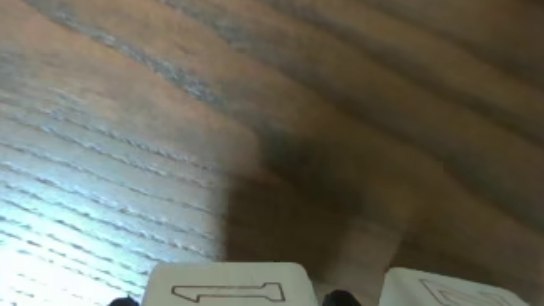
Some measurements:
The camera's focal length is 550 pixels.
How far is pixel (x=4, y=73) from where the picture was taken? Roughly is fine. approximately 13 centimeters
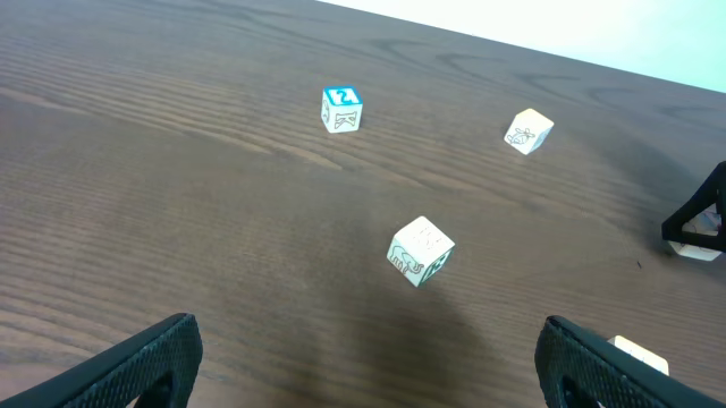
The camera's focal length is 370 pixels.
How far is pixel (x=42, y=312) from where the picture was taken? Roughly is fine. approximately 20 centimeters
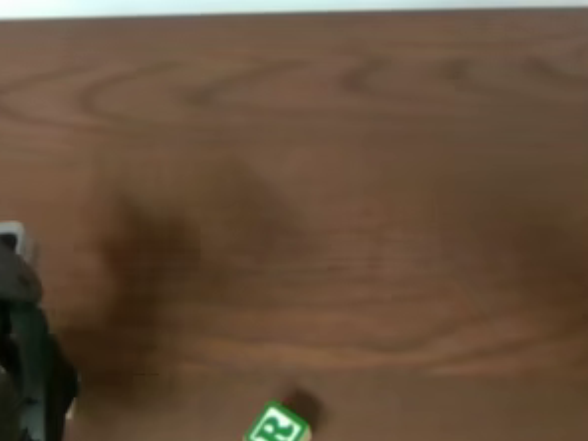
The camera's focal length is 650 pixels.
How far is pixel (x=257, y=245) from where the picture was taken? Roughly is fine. approximately 50 centimeters
